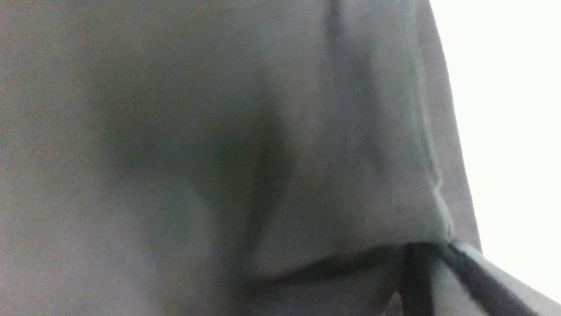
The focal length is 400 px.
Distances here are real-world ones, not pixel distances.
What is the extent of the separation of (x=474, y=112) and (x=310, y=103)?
2.58 inches

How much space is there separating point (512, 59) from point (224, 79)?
0.112 metres

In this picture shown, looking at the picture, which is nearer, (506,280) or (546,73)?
(506,280)

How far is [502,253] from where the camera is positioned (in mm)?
157

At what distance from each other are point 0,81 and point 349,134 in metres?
0.113

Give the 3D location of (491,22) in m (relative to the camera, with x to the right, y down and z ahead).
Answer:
(0.081, -0.054, 0.154)

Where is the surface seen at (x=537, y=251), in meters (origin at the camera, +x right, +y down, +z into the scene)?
(0.103, 0.036, 0.160)

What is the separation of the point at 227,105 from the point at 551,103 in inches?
5.08

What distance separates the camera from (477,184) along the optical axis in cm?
15.4

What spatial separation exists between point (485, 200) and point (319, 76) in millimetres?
81

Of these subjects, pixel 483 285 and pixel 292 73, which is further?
pixel 292 73

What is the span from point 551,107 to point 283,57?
11.1cm

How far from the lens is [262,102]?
13.8cm

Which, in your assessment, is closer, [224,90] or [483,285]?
[483,285]

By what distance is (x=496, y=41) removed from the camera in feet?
0.506

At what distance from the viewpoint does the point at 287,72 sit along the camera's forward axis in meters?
0.138

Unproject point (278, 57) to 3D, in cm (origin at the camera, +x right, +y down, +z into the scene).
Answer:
(-0.1, -3.7, 13.8)

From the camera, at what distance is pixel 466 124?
153mm

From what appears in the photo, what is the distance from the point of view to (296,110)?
0.139 metres

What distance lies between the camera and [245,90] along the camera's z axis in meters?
0.138

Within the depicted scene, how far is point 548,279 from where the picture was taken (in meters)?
0.162
